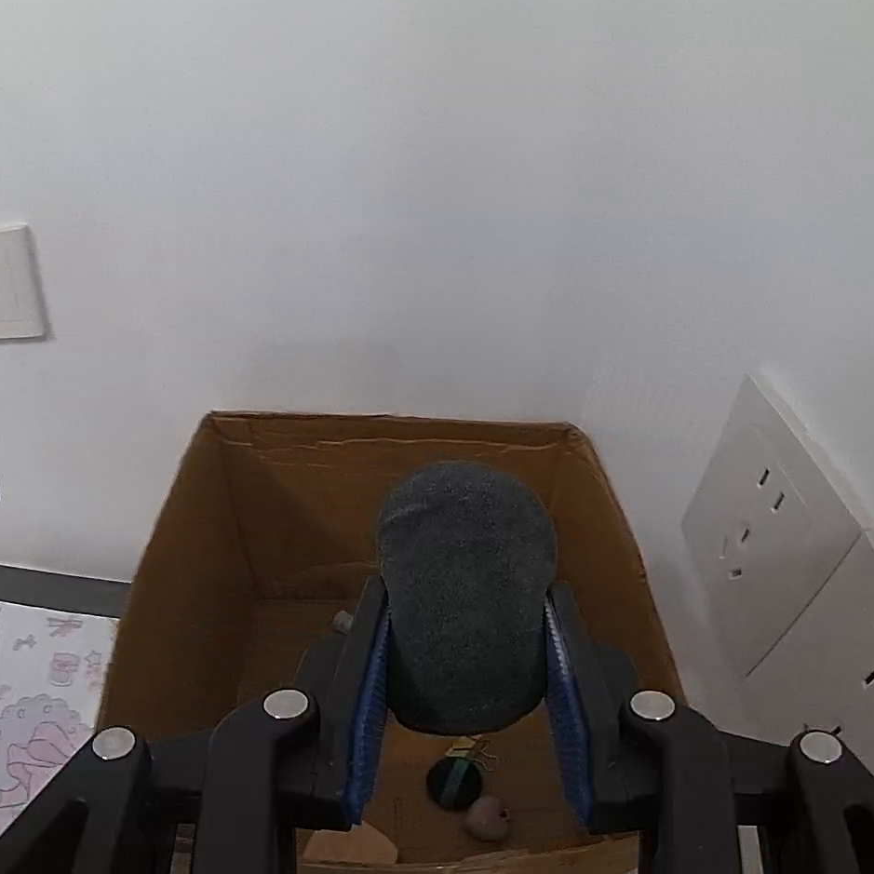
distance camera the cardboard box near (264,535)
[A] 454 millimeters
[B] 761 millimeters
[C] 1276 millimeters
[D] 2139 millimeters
[A] 454 millimeters
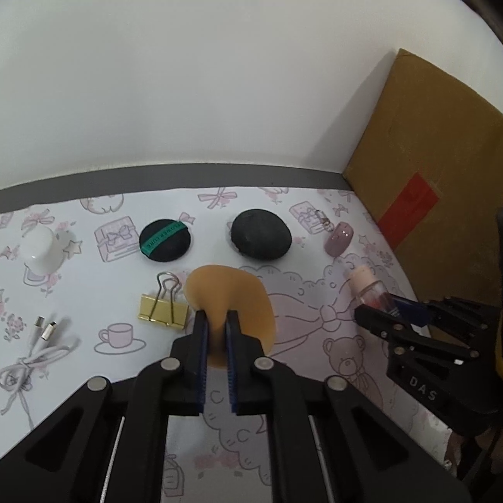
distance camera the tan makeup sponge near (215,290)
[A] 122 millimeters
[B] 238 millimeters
[A] 122 millimeters
